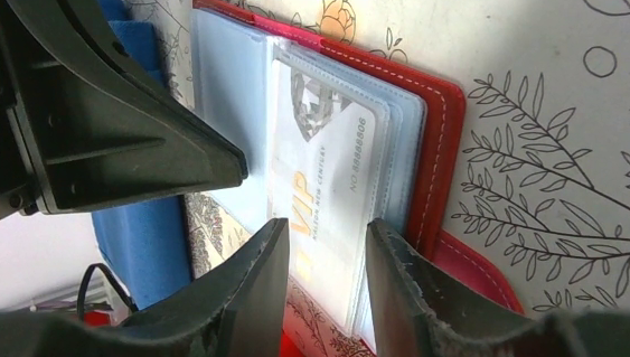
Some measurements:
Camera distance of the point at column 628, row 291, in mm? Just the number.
96
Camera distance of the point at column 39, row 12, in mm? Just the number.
187
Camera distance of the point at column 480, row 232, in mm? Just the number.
125
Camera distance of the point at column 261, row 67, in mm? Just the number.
183
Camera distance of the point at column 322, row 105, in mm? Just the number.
153
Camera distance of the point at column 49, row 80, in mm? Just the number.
197
